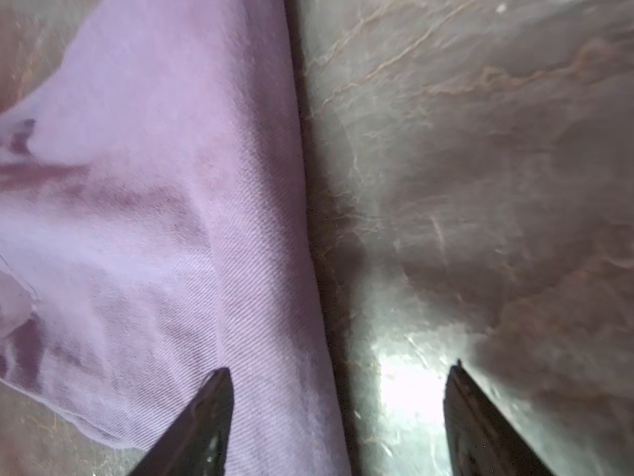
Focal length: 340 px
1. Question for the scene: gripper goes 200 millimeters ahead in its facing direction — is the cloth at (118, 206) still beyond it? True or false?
false
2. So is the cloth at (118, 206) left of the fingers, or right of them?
left
